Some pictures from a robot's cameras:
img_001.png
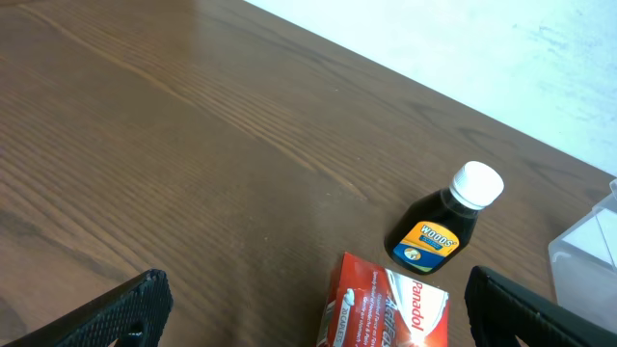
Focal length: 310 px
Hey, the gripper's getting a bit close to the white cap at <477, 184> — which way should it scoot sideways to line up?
Right.
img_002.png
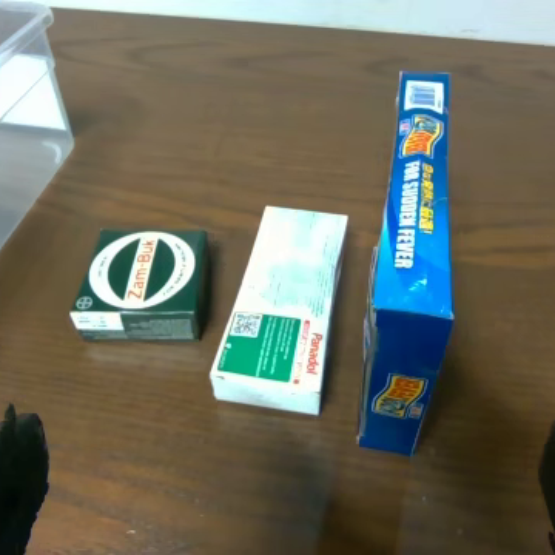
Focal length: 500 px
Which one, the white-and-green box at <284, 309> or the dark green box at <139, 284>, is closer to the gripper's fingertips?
The white-and-green box.
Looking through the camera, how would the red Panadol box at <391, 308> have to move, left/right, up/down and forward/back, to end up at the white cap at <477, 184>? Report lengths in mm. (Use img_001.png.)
58 mm right, 86 mm up and 2 mm back.
